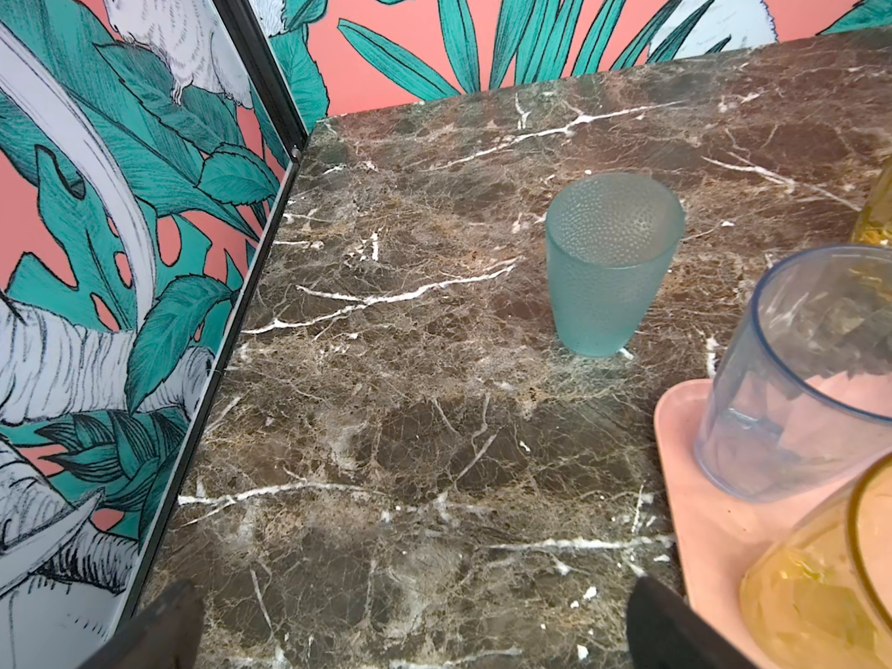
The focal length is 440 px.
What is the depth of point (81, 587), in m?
0.36
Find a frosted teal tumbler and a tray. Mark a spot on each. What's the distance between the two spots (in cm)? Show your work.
Frosted teal tumbler: pixel (616, 218), depth ≈ 27.5 cm
Tray: pixel (726, 530), depth ≈ 27.2 cm
Difference across the image ≈ 19.2 cm
Depth difference = 27.5 − 27.2 = 0.3 cm
Total distance = √(difference across the image² + depth difference²) = √(19.2² + 0.3²) = 19.2 cm
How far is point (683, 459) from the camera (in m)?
0.30
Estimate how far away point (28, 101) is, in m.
0.32
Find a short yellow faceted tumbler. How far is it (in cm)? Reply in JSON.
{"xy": [839, 615], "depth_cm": 15.6}
